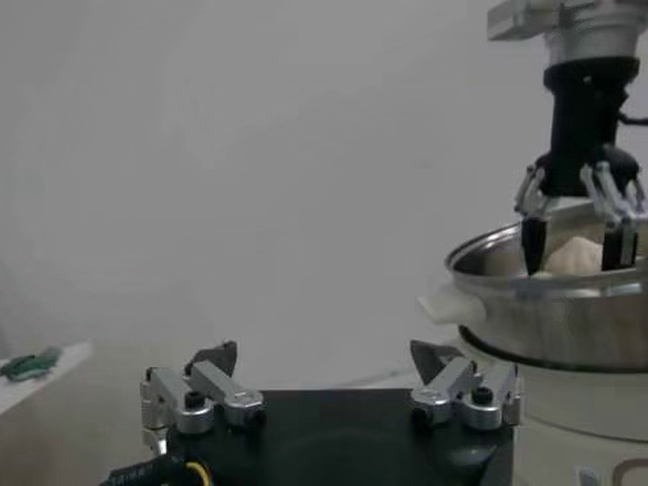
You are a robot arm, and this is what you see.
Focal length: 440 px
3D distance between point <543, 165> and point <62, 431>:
88.7 cm
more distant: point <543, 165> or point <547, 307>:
point <543, 165>
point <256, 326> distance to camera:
74.6 cm
